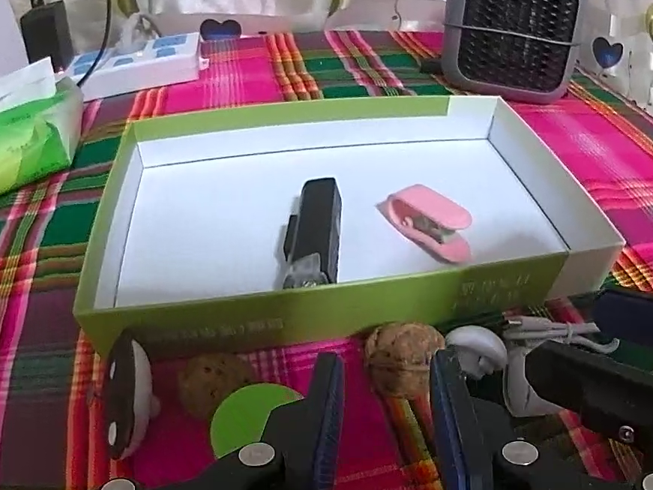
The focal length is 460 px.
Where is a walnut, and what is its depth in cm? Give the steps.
Location: (402, 359)
Endpoints: (397, 398), (406, 322)
Span in the image = √((406 − 397)² + (398 − 322)²) = 77 px
Actual span ≈ 2.8 cm
Distance = focal length × actual span / span in the image = 460 × 2.8 / 77 = 16.7 cm
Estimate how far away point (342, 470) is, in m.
0.15
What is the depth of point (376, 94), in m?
0.36
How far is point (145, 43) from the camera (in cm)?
37.6
